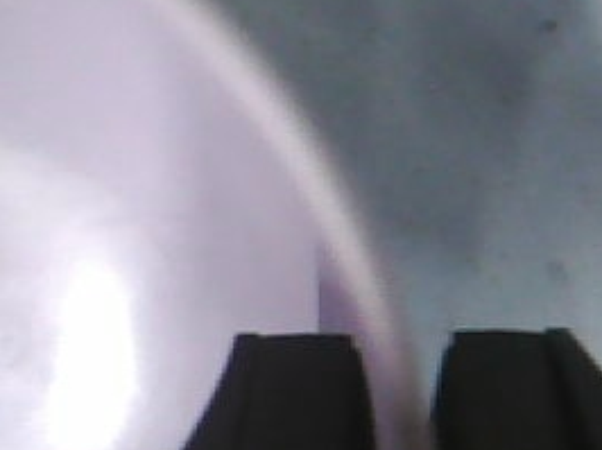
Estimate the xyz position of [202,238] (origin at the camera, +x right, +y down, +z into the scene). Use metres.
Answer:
(-0.013, 0.002, 0.154)

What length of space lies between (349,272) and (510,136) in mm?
57

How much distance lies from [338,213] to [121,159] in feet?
0.183

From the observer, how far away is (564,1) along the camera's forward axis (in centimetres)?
14.7

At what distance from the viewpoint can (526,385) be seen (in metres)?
0.108

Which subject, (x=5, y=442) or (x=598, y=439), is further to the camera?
(x=5, y=442)

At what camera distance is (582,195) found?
0.151 m

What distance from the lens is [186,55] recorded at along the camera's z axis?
12.6 cm

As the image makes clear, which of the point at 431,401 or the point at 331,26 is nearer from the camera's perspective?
the point at 431,401

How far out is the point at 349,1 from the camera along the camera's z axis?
163 mm

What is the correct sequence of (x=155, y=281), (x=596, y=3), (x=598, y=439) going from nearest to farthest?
(x=598, y=439) < (x=596, y=3) < (x=155, y=281)

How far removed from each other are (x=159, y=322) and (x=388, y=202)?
0.037 m

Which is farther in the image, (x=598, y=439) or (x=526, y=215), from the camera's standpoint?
(x=526, y=215)

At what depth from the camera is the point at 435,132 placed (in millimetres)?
159

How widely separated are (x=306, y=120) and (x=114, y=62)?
35mm

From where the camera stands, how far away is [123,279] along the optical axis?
171 millimetres

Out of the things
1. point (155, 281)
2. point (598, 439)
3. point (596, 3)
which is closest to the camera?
point (598, 439)

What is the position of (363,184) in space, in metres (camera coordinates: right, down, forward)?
(0.009, -0.006, 0.160)

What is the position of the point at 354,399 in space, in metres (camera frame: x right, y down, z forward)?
(0.005, 0.015, 0.099)

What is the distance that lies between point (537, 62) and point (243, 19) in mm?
44

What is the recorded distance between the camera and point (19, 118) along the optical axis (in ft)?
0.541

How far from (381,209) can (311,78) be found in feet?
0.073

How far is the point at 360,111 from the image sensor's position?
165 millimetres
